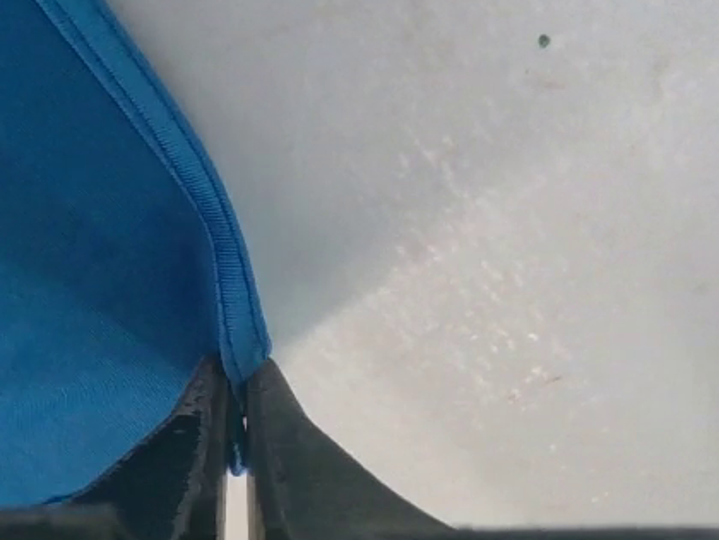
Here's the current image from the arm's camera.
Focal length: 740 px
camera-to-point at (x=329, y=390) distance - 156 mm.
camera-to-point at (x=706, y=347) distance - 159 mm.
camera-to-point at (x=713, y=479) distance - 183 mm.
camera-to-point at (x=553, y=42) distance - 120 mm.
